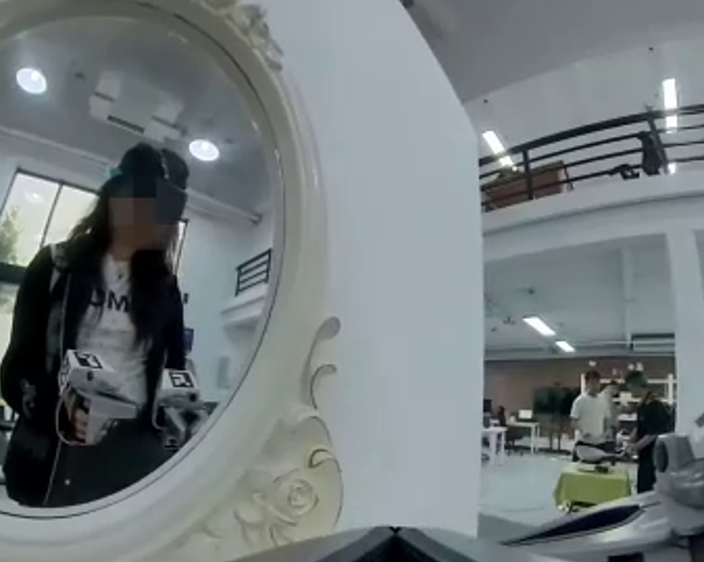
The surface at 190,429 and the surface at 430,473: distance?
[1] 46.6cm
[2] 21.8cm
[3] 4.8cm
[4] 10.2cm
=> 1
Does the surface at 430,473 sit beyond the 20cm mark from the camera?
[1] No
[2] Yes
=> 2
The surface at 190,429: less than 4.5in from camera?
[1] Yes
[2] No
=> 2
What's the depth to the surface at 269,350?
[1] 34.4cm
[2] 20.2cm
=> 1
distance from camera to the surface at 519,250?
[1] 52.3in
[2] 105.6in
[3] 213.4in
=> 2
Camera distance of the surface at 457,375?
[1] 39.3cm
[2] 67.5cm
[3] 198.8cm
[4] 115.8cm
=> 2
